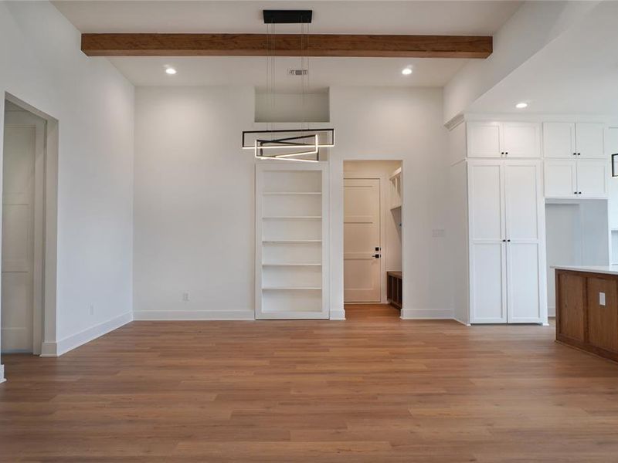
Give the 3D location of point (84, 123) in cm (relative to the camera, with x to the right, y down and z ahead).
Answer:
(-272, -130, 498)

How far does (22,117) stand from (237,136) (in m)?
2.92

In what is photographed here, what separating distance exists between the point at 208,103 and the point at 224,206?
5.46 ft

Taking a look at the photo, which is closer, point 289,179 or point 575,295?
point 575,295

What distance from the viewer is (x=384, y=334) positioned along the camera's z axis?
545 centimetres

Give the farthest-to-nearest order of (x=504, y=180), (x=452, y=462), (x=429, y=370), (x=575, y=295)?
(x=504, y=180)
(x=575, y=295)
(x=429, y=370)
(x=452, y=462)

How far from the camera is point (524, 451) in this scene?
2369 mm

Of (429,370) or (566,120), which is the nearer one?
(429,370)

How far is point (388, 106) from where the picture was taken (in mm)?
6721

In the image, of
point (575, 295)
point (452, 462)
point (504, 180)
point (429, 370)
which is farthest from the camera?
point (504, 180)

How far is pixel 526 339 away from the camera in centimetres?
524

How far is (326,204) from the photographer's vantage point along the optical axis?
6615 mm

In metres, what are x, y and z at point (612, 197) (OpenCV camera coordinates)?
(4.64, -0.53, 6.52)

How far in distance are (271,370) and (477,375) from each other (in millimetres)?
1839

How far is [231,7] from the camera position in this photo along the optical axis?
14.6ft

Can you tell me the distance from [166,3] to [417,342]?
471 centimetres

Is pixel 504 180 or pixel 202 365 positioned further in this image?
pixel 504 180

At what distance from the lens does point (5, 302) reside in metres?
4.49

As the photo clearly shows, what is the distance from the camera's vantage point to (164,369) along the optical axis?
12.7 ft

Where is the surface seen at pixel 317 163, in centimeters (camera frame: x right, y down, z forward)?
(13, -109, 667)

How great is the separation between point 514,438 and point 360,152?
4.87 m

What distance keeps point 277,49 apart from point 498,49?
2.63 metres

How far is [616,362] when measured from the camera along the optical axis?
418 centimetres
